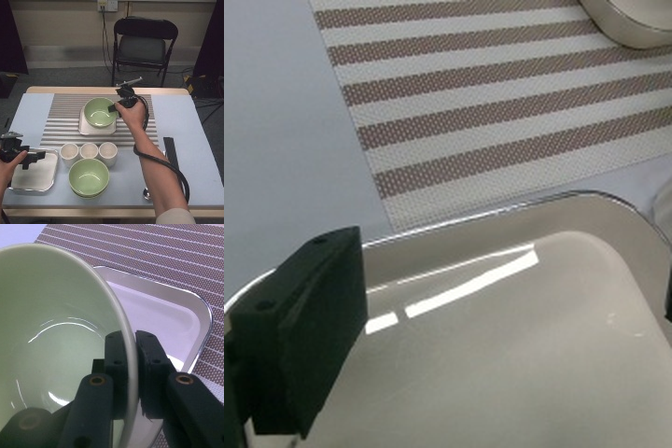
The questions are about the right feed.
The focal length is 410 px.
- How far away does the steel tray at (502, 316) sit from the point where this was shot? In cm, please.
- 14.2cm
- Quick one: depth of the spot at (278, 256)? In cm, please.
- 14.0cm
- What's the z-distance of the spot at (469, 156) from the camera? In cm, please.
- 17.0cm
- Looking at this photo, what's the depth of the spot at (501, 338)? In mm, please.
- 139mm
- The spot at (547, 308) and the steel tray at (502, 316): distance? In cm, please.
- 1.7cm
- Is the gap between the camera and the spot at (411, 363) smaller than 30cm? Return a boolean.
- true
